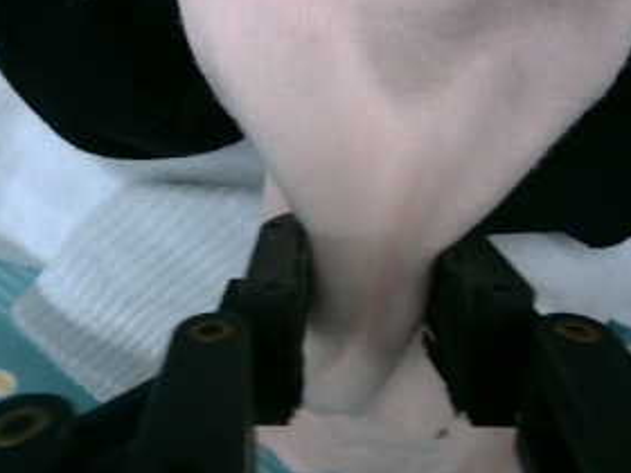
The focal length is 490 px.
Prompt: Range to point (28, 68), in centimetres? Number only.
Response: 9.8

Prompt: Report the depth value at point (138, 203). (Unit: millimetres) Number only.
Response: 127

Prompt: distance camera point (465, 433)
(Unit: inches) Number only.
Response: 5.0

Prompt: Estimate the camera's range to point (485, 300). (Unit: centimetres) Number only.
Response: 7.3

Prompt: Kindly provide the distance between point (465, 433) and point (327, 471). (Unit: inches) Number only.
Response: 1.6

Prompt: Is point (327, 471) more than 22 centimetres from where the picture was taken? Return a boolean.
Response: false

